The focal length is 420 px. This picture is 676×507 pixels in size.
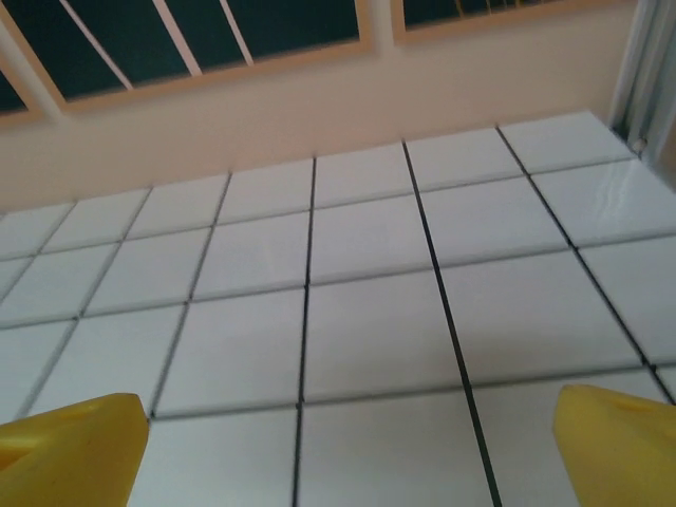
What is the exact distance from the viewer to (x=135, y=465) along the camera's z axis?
0.09 metres

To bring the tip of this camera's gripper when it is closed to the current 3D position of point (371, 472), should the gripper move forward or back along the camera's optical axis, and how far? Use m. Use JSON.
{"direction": "forward", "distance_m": 0.126}

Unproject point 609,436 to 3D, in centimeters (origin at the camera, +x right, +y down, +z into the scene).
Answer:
(4.9, 3.2, 7.4)

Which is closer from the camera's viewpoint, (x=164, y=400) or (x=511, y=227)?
(x=164, y=400)

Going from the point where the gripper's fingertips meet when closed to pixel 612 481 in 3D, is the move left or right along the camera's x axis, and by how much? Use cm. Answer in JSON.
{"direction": "right", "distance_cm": 4.7}

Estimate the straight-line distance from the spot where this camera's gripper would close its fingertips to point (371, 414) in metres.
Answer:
0.16

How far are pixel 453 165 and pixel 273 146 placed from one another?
19.7 cm

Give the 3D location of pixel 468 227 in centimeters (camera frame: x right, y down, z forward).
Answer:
(10.7, -2.5, 34.1)

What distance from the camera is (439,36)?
0.39 metres

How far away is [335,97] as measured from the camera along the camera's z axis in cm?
43.0

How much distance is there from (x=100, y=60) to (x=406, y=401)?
0.42m

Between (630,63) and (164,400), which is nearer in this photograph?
(164,400)

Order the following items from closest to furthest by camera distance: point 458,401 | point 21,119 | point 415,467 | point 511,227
point 415,467, point 458,401, point 511,227, point 21,119

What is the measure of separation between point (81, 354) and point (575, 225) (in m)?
0.40

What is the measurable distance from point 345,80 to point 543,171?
209 millimetres

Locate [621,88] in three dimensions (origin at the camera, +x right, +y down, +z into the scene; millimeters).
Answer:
(290, -173, 422)

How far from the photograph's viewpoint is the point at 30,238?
1.521 ft

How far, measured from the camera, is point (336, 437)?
237 millimetres

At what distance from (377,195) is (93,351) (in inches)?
10.76

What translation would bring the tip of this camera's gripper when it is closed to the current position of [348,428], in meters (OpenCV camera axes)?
(0.004, 0.063, 0.146)

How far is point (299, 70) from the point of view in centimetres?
41.1

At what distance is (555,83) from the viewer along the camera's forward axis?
0.42m

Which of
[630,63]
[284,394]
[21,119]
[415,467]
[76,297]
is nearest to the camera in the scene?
[415,467]

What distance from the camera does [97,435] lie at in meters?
0.08

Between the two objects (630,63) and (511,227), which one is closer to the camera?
(511,227)

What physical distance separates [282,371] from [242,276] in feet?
0.35

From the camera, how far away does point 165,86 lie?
0.42 metres
